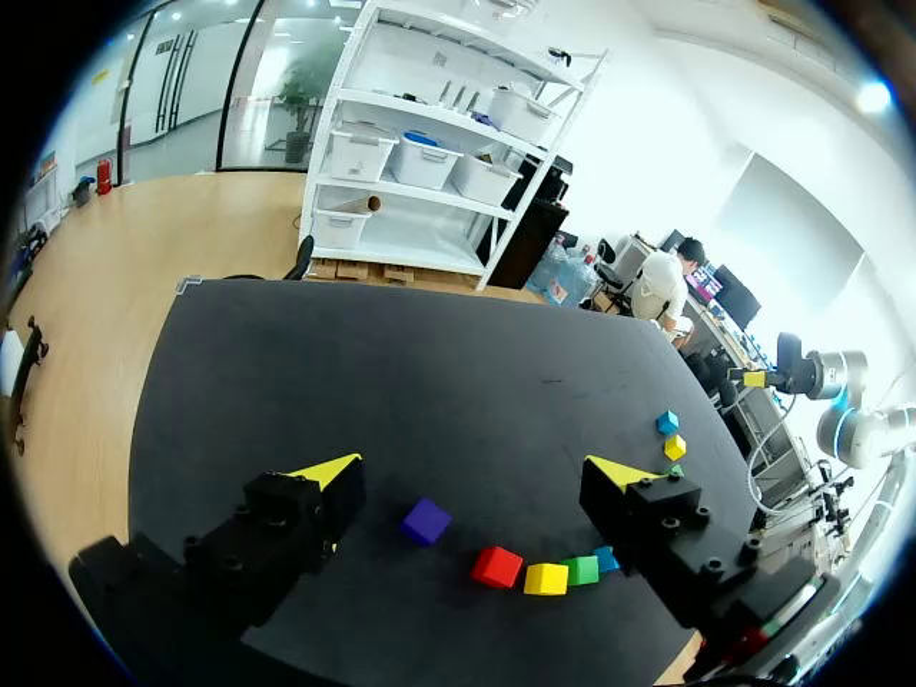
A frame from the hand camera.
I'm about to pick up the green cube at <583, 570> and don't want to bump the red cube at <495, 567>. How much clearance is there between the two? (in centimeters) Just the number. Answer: 6.0
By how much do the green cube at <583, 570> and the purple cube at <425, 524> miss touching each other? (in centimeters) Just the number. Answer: 13.3
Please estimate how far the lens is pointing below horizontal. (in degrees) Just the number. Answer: 41
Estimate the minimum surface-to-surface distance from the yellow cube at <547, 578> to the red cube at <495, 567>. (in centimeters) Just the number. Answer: 2.1
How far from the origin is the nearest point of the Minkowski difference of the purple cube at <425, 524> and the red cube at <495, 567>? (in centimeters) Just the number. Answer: 4.3
